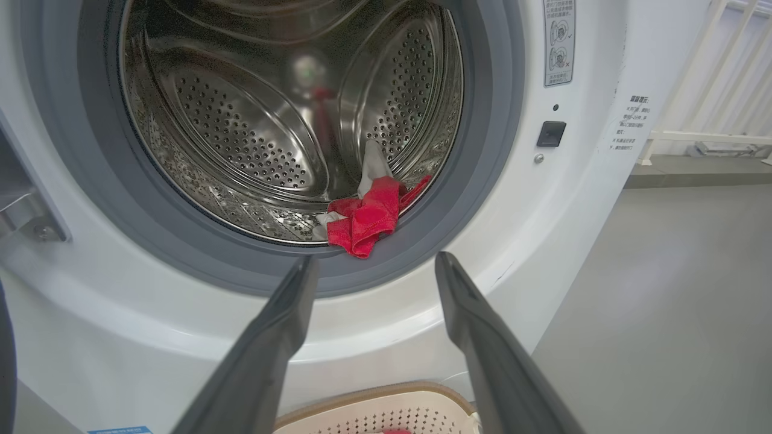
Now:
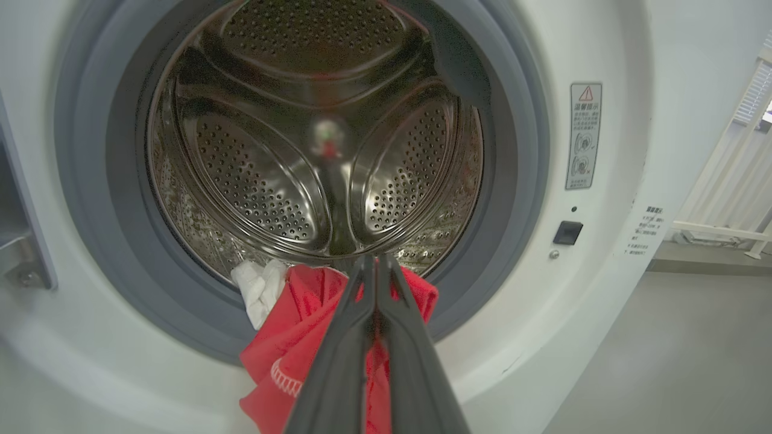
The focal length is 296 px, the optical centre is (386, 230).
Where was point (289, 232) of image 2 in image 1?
[287, 182]
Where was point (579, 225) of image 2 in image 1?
[562, 125]
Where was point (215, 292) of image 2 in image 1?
[219, 235]
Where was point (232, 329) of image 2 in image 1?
[240, 263]
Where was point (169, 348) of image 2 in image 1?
[186, 284]
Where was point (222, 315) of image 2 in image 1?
[229, 253]
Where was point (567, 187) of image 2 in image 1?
[546, 83]
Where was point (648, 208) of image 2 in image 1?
[632, 98]
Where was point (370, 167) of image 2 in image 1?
[357, 103]
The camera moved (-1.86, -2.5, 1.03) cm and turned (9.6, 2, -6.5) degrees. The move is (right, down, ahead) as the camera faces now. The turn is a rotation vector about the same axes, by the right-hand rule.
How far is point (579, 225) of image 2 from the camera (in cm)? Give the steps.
Same point in image 1: (562, 125)
Lens distortion: small
With the camera's turn undone = (562, 125) rotated by (-9.6, -2, 6.5) degrees = (549, 198)
Parallax in x = 549 − 579 = -30 px
Pixels from centre = 549 − 386 = 163 px
Depth = (focal length × move right − pixels from centre × move ahead) / parallax = (296 × (-1.86) − 163 × 1.03) / (-30) = (-550.56 − 167.89) / (-30) = -718.45 / (-30) = 23.9 cm
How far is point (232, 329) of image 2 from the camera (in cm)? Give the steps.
Same point in image 1: (240, 263)
Lens distortion: small
With the camera's turn undone = (240, 263) rotated by (-9.6, -2, 6.5) degrees = (217, 297)
Parallax in y = 297 − 329 = -32 px
Pixels from centre = 297 − 230 = 67 px
Depth = (focal length × move down − pixels from centre × move ahead) / parallax = (296 × (-2.5) − 67 × 1.03) / (-32) = (-740 − 69.01) / (-32) = -809.01 / (-32) = 25.3 cm
